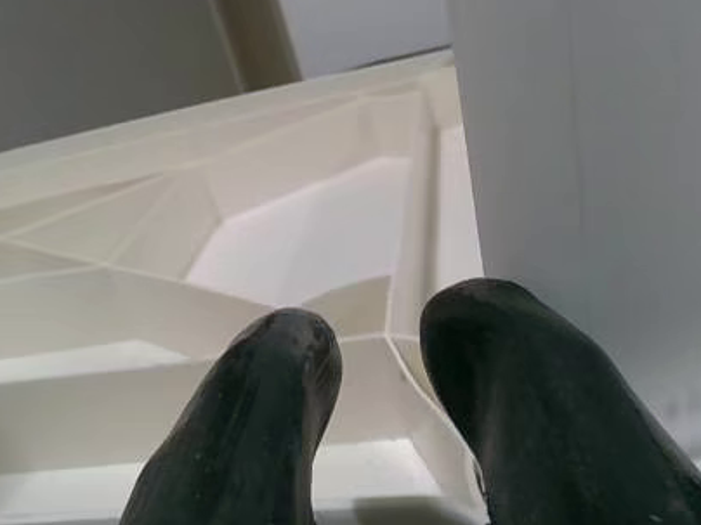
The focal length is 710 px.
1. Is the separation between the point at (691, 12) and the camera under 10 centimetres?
yep
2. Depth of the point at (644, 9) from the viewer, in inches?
2.9 inches
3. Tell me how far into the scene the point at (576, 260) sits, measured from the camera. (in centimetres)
9.2 centimetres
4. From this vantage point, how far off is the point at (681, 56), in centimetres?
7.4 centimetres
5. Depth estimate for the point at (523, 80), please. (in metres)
0.083 metres
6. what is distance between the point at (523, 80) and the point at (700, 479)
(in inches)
1.9 inches
